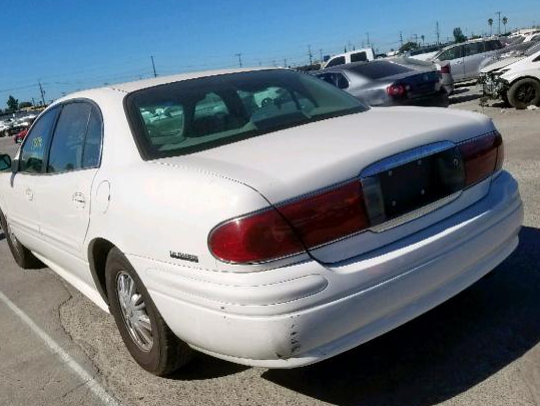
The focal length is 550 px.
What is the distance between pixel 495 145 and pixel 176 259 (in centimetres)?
173

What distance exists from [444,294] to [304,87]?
1664 millimetres

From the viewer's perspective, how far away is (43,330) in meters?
3.89

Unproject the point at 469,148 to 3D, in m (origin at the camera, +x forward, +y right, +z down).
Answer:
(2.67, 0.97, -0.26)

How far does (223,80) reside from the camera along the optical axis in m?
3.42

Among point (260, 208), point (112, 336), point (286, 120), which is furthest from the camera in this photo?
point (112, 336)

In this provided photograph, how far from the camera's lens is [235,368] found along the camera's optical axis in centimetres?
300

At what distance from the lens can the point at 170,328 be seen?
8.49ft

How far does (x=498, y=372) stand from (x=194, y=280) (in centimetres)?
149

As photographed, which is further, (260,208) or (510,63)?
(510,63)

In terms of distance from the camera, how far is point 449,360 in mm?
2709

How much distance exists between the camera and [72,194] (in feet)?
10.7

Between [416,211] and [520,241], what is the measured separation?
208 cm

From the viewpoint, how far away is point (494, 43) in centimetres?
1949

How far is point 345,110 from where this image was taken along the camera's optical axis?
327cm

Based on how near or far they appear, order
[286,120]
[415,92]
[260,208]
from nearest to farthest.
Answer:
[260,208], [286,120], [415,92]

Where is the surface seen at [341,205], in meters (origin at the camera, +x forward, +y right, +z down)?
(2.20, 0.29, 0.01)

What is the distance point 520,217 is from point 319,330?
56.3 inches

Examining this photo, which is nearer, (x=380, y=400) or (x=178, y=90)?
(x=380, y=400)

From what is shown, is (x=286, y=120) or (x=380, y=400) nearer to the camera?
(x=380, y=400)

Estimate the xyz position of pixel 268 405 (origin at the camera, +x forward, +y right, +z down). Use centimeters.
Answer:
(259, 0, 96)

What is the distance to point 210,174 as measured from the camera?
7.48ft

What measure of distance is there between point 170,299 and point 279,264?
0.61m
